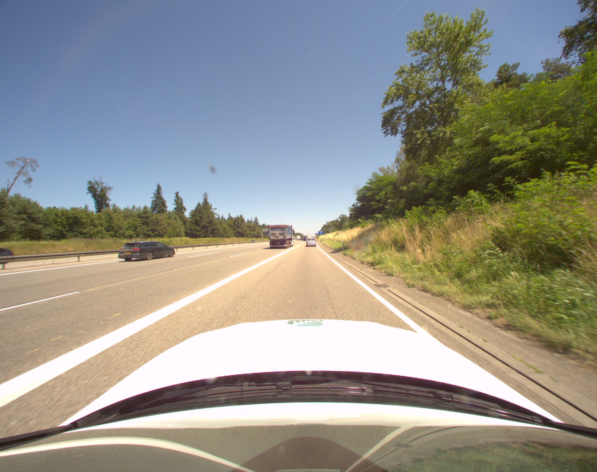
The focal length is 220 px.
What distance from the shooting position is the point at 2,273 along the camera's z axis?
1086 centimetres

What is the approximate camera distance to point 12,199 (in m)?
41.2

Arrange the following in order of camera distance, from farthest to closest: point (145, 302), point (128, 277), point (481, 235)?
point (128, 277) > point (481, 235) > point (145, 302)

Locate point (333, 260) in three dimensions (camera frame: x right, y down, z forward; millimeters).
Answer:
(2016, 1656, 14524)

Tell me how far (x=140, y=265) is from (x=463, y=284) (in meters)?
15.8

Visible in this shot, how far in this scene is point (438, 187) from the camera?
14181 mm

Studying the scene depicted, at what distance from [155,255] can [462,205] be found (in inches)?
788

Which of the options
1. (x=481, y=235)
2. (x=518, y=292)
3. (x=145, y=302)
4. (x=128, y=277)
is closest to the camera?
(x=518, y=292)

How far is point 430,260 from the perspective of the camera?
814 cm

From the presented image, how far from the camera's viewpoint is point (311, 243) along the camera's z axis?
35.6 metres

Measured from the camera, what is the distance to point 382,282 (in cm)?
748

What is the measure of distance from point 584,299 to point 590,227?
189cm

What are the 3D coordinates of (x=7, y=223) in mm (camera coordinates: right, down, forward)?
(-52499, -1884, 39750)

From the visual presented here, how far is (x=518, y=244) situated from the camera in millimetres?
5494

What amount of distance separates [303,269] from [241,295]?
477cm

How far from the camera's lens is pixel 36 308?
5.06 m

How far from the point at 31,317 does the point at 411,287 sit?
8843 millimetres

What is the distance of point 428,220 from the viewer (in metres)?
10.0

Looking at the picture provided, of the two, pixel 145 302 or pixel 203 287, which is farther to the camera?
pixel 203 287

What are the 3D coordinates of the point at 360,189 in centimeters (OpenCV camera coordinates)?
(1054, -811, 4059)

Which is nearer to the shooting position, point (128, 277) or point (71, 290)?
point (71, 290)

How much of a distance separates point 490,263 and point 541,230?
1188 mm

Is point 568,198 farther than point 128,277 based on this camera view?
No
